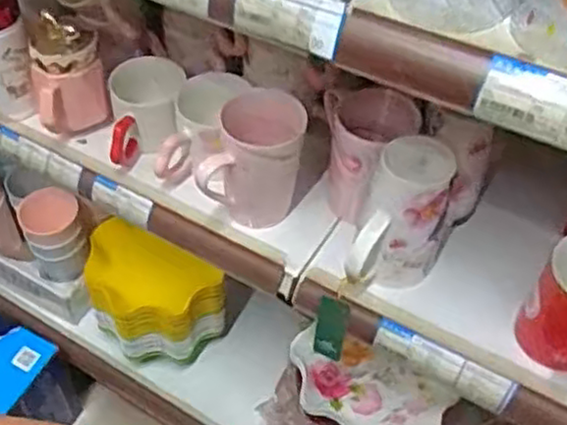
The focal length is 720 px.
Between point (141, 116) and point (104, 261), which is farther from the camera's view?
point (104, 261)

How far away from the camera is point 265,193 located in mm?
732

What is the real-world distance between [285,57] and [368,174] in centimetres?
14.9

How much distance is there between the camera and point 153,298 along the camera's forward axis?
0.878m

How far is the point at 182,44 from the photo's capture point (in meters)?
0.820

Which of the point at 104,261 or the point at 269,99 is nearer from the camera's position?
the point at 269,99

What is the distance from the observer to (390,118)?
0.723 meters

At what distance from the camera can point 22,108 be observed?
828 mm

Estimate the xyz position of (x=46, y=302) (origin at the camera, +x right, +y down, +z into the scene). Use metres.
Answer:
(-0.340, 0.129, 0.985)

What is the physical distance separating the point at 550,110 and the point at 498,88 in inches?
1.23

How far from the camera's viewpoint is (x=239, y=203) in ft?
2.376

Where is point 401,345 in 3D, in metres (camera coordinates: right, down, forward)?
(0.105, 0.123, 0.676)

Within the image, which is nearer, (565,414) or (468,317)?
(565,414)

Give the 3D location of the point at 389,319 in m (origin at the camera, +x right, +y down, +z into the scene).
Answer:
(0.095, 0.100, 0.683)

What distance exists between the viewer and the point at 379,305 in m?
0.696

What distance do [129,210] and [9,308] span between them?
1.254ft

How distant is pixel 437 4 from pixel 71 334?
2.366ft

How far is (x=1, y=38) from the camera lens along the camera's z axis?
747mm

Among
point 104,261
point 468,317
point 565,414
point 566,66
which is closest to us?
point 566,66

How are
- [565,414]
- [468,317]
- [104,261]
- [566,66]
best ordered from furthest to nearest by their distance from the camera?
1. [104,261]
2. [468,317]
3. [565,414]
4. [566,66]

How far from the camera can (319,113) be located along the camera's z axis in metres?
0.831

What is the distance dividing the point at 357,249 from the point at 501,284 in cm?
19.2

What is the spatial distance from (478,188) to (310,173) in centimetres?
19.7
